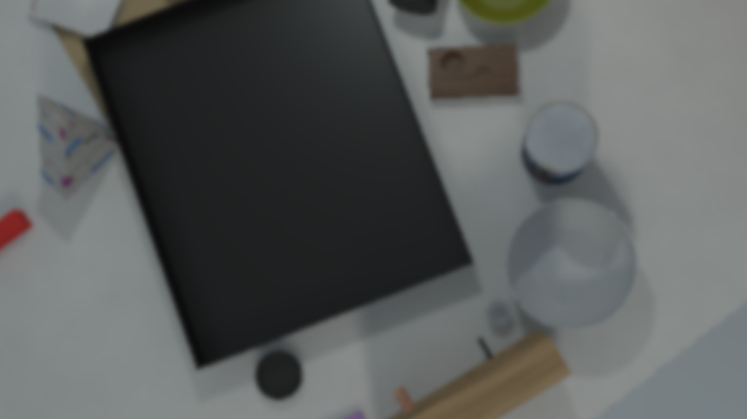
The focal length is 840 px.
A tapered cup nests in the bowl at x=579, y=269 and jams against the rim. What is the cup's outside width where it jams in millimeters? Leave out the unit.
138
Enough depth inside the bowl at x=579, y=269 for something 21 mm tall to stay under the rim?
yes
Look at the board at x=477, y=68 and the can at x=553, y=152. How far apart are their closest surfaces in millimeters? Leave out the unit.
42
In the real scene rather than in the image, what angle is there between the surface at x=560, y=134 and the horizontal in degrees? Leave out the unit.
0
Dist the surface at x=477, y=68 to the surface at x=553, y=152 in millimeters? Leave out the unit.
164
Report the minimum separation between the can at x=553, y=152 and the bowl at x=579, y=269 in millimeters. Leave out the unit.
20
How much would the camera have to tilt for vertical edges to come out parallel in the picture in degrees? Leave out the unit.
80
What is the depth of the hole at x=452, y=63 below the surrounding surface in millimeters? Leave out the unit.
12
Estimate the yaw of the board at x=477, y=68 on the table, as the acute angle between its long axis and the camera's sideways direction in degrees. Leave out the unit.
2
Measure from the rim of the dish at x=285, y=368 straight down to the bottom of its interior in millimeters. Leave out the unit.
8
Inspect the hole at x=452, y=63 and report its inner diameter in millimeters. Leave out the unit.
28
